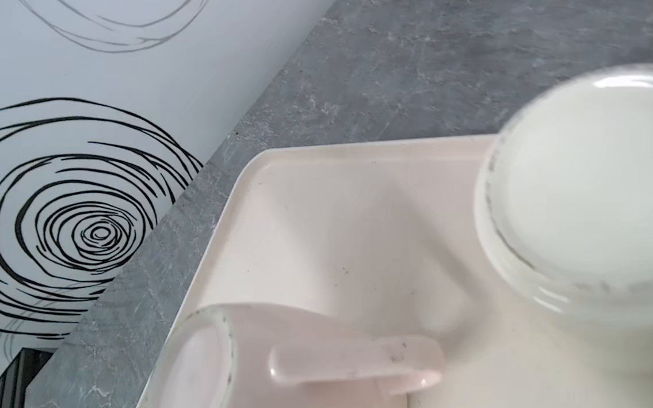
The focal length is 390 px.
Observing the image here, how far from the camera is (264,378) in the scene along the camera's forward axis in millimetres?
141

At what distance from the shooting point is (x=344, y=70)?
1.217 ft

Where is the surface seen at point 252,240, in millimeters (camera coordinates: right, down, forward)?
(-62, 31, 342)

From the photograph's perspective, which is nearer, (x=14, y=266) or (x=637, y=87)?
(x=637, y=87)

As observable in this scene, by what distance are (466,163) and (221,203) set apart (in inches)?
10.22

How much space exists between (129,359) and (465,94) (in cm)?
37.4

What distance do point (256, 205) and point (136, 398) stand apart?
187 mm

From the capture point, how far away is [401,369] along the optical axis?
15.6cm

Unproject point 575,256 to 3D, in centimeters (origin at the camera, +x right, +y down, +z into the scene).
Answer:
(7.0, 1.4, 10.1)

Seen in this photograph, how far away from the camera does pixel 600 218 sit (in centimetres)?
10.1

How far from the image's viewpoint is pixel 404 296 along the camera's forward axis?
0.23 m

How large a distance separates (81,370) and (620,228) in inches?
19.82

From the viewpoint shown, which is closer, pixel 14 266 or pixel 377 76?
pixel 377 76

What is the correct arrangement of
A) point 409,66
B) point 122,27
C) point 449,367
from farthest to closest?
point 122,27 → point 409,66 → point 449,367

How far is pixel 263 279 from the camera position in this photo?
0.31m

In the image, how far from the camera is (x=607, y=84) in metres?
0.12

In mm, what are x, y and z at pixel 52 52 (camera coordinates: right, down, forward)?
(-272, -142, 426)

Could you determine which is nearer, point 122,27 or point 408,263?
point 408,263

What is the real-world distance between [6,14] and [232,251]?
0.30 m

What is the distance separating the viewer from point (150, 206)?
53.9cm

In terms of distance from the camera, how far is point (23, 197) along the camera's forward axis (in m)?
0.48

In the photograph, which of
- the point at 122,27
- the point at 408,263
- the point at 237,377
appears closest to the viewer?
the point at 237,377

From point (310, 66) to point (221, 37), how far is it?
134 mm
